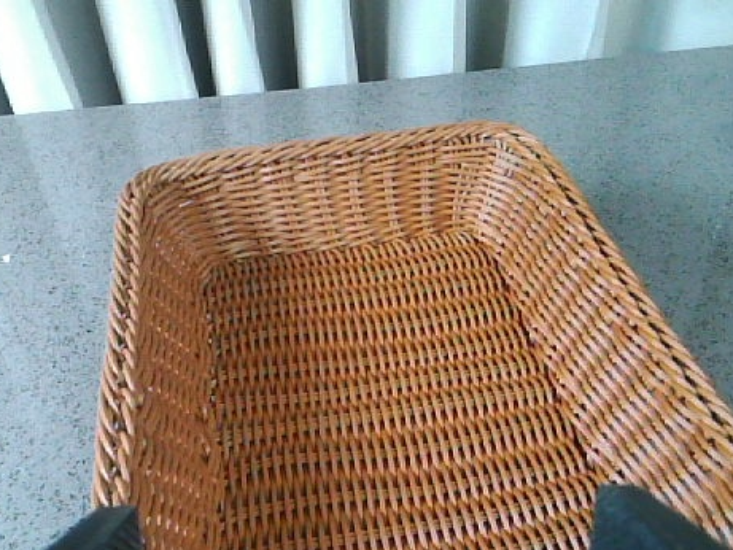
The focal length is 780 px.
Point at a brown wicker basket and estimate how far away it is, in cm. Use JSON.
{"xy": [390, 356], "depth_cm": 40.3}
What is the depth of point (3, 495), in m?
0.359
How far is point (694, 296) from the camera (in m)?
0.455
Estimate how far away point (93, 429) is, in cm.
38.6
